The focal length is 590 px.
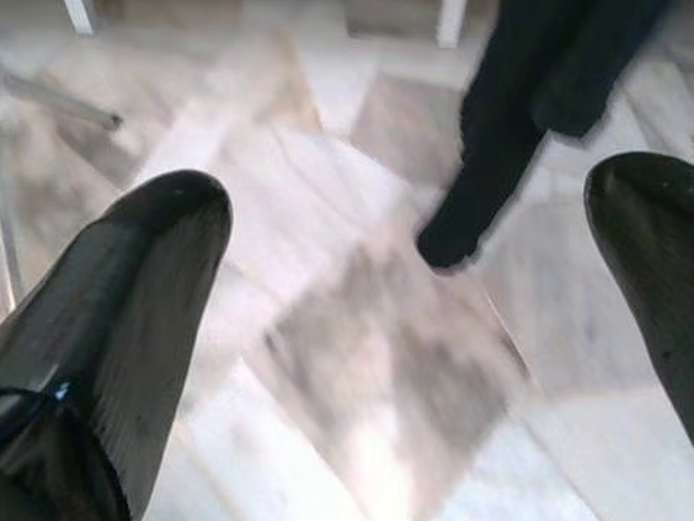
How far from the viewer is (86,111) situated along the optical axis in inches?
37.93

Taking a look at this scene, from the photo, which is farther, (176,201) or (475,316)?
(475,316)

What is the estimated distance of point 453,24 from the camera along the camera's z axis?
1.116 m

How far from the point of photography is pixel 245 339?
820mm

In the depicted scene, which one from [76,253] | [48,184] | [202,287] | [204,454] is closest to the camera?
[76,253]

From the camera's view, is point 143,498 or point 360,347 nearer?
point 143,498

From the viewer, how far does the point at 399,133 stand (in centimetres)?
101.6

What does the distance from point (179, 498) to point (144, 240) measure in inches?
28.64

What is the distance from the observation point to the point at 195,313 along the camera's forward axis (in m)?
0.090

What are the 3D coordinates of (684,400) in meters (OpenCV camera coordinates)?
(0.045, 0.019, 0.081)

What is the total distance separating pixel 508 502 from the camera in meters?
0.720

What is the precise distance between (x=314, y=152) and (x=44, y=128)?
1.572 ft

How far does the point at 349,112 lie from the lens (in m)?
1.041

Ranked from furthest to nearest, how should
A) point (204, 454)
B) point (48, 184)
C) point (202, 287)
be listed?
point (48, 184), point (204, 454), point (202, 287)

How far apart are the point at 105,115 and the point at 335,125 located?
395mm

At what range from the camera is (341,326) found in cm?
83.2

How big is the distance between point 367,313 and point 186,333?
76.1 centimetres

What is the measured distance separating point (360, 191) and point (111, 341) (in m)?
0.899

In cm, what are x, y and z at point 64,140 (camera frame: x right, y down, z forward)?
(-48.5, -20.7, 100.3)

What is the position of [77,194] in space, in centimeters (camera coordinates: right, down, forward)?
(-43.2, -10.7, 94.1)

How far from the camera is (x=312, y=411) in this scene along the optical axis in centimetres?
77.1

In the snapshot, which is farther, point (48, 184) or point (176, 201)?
point (48, 184)

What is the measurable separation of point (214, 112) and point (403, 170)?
13.97 inches
